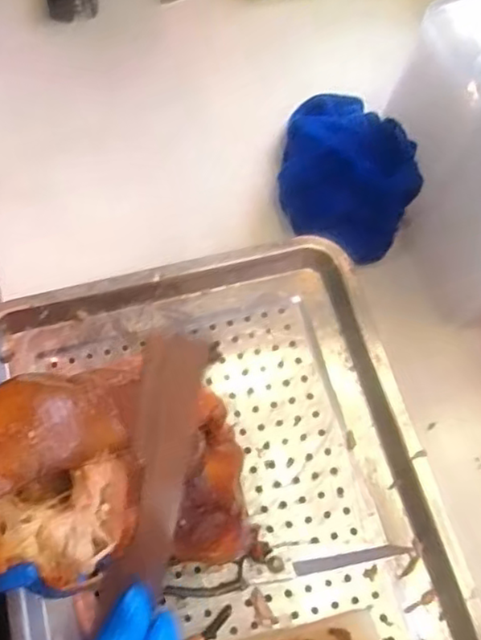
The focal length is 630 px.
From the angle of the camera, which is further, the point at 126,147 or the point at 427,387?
the point at 126,147

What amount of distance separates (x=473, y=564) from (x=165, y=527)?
0.321 meters

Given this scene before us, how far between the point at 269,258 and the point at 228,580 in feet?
0.896

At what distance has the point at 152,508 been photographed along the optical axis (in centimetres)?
32.7

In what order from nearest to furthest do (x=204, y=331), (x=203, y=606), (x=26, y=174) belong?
(x=203, y=606) < (x=204, y=331) < (x=26, y=174)

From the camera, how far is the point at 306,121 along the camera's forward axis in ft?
1.987

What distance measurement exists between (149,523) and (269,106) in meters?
0.535

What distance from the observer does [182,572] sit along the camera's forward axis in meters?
0.482

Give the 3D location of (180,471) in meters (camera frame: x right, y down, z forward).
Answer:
(-0.032, 0.079, 0.323)

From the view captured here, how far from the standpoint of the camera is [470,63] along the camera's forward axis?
0.546 metres

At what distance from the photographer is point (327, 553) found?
49.5cm

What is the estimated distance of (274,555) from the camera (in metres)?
0.482

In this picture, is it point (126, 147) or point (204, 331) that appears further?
point (126, 147)

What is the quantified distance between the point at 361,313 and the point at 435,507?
16.8cm

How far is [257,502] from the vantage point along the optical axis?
506 mm

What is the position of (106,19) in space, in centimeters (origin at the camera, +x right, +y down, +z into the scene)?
(-15.7, -34.7, 71.6)

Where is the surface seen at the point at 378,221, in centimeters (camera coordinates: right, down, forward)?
(12.0, -8.8, 58.8)

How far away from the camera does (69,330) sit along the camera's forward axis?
54.1cm

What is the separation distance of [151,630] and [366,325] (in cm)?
32.6

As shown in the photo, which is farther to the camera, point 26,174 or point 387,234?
point 26,174

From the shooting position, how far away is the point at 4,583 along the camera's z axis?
31.1 centimetres

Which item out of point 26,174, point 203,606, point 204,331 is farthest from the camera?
point 26,174

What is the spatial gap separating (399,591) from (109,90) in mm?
591
